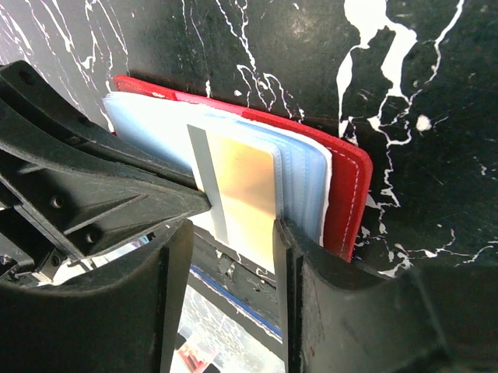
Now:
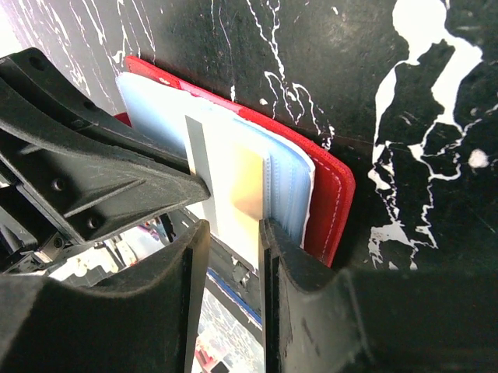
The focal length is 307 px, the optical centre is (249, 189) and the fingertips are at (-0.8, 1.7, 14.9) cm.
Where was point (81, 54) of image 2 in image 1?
[46, 63]
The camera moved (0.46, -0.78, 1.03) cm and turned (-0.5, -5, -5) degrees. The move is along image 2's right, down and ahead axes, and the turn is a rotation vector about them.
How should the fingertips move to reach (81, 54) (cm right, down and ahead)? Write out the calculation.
Match in image 1: (46, 63)
Lens distortion: small
Corrected for the turn = (46, 63) rotated by (0.5, 5, 5) degrees = (93, 51)
Parallax in x = 93 - 81 = 12 px
Pixels from centre = 93 - 249 = -156 px
Depth = (focal length × move right - pixels from centre × move ahead) / parallax = (307 × 0.46 - (-156) × 1.03) / 12 = (141.22 - (-160.68)) / 12 = 301.9 / 12 = 25.2 cm
Right of the camera ≈ -14.0 cm
Down from the camera ≈ -11.2 cm
Offset = (right, down, depth) - fingertips = (-14.0, -11.2, 25.2) - (-0.8, 1.7, 14.9) = (-13.2, -12.9, 10.3) cm
Would the fingertips close on that exact spot? no
